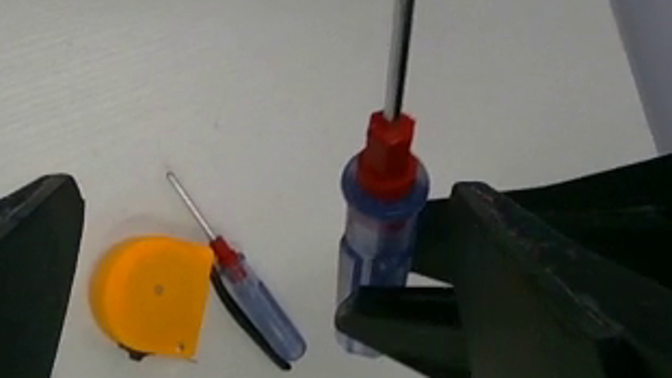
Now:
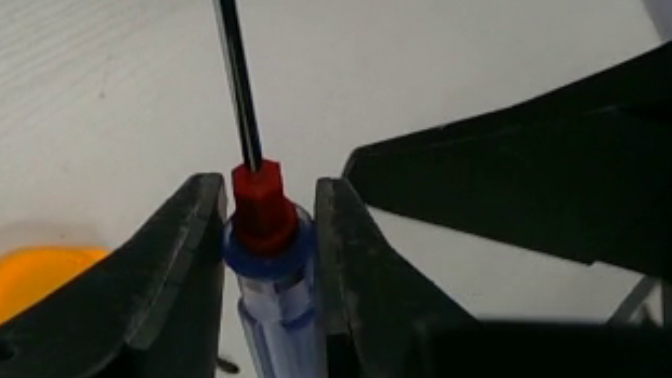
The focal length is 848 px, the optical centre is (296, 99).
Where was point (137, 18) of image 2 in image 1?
[249, 68]
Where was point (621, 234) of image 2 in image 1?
moved
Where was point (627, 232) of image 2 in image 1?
moved
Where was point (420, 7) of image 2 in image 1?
[465, 93]
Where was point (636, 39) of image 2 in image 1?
[638, 147]
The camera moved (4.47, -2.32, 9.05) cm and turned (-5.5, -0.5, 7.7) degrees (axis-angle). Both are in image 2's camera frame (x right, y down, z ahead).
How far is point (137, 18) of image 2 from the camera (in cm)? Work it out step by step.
Match in image 1: (249, 68)
Lens distortion: small
With the camera's turn undone = (249, 68) rotated by (5.5, 0.5, -7.7) degrees = (247, -8)
Disparity in x = 247 − 137 = 110 px
Pixels from centre = 247 − 296 = -49 px
Depth = (focal length × move right − pixels from centre × move ahead) / disparity = (848 × 4.47 − (-49) × 9.05) / 110 = (3790.56 − (-443.45)) / 110 = 4234.01 / 110 = 38.5 cm
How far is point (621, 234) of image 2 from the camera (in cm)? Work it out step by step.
Match in image 1: it moved, so can't triangulate
Depth by eye ≈ 18.3 cm
